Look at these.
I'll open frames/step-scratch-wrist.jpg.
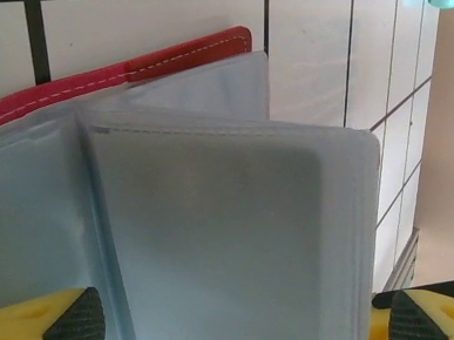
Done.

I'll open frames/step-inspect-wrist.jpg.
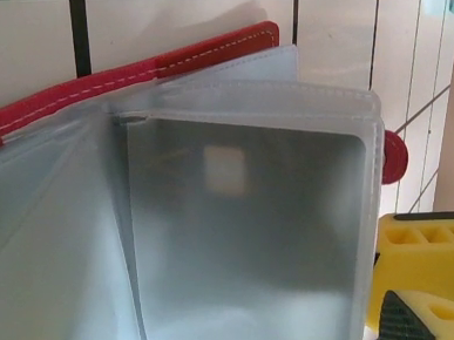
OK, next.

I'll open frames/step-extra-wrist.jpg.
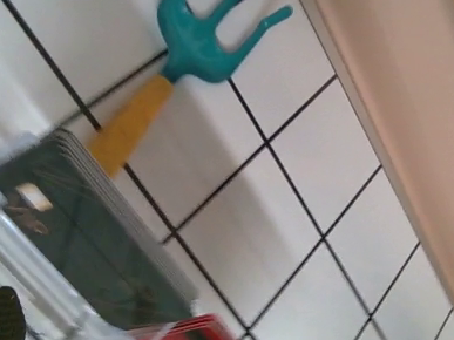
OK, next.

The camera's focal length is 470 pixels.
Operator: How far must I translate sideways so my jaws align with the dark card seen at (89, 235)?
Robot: 5.8 cm left
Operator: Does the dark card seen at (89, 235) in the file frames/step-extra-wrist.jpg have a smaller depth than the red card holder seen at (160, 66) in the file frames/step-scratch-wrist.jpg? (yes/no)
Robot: no
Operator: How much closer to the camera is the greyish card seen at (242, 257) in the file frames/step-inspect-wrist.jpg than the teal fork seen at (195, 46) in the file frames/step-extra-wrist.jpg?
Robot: 21.4 cm
